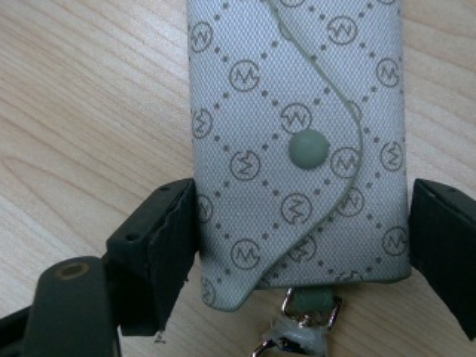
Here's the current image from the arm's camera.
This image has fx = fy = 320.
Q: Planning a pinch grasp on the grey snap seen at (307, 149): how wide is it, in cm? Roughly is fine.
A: 1 cm
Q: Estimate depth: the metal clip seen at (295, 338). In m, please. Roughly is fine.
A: 0.10 m
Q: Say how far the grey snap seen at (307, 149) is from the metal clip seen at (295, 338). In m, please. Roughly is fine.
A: 0.06 m
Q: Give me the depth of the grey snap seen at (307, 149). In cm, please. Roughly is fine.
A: 8 cm
